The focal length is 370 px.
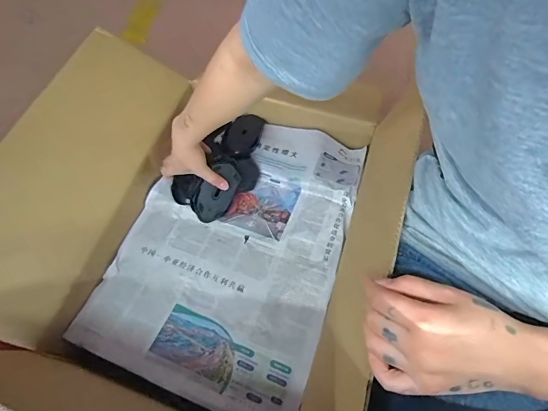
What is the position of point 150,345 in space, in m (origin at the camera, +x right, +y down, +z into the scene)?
(-0.195, 0.221, 0.591)

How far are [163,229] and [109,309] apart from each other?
6.42 inches

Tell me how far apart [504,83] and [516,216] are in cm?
9.1

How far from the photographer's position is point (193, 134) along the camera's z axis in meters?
0.531

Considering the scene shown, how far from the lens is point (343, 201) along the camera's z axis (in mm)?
690

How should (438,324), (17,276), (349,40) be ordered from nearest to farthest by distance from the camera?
(349,40) < (438,324) < (17,276)

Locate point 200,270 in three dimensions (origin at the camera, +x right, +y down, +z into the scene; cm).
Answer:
(-12.8, 11.2, 65.0)

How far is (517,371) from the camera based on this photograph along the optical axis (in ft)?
0.926

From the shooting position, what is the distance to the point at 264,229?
0.676 meters

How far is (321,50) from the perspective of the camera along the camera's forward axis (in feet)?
0.886

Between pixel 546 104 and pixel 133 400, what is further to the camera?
pixel 133 400

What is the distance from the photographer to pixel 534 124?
7.09 inches

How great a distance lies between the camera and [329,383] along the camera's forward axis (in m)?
0.514

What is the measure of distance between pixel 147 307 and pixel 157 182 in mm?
240

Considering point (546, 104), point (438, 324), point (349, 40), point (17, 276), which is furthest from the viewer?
point (17, 276)

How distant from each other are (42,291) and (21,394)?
0.484 feet

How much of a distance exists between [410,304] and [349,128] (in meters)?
0.499

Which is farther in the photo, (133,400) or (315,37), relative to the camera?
(133,400)

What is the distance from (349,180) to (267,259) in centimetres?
21.7

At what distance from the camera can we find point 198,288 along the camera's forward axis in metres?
0.638

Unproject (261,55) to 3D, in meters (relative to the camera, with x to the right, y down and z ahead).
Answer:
(-0.011, -0.131, 0.326)

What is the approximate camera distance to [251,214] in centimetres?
69.2

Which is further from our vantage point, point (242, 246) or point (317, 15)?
point (242, 246)
